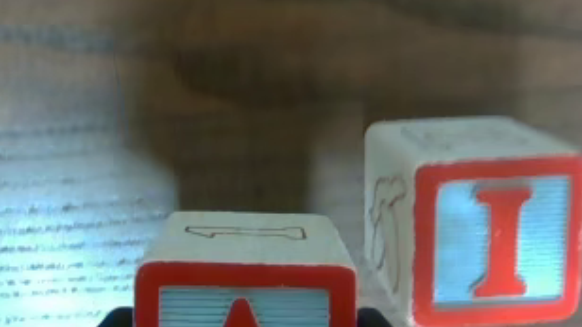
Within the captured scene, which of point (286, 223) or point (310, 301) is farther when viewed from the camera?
point (286, 223)

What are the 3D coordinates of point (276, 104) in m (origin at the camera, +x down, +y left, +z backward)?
(-0.012, 0.003, -0.126)

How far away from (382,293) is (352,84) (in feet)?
0.157

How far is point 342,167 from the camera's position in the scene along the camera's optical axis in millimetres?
132

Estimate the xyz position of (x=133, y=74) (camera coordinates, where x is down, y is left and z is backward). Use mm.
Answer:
(-18, 32, -120)

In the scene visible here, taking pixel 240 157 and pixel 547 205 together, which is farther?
pixel 240 157

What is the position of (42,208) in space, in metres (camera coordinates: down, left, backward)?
(0.009, 0.052, -0.125)

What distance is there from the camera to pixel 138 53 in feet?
0.391

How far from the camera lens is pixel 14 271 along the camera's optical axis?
12.7cm

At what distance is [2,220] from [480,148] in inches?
3.75

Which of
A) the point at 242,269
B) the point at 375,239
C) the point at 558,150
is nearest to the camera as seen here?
the point at 242,269

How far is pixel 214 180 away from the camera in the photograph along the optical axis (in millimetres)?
128

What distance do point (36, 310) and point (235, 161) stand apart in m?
0.054

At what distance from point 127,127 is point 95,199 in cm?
1.7

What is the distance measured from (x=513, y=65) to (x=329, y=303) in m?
0.072

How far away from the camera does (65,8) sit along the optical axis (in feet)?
0.376

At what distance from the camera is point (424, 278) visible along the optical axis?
0.107 meters

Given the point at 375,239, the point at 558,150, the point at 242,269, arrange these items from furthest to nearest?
1. the point at 375,239
2. the point at 558,150
3. the point at 242,269

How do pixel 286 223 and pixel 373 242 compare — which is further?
pixel 373 242

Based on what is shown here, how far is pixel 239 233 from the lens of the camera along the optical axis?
0.103 metres

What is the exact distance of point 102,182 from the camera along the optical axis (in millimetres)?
125

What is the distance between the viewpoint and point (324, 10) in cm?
12.2

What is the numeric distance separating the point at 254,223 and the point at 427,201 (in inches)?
1.17
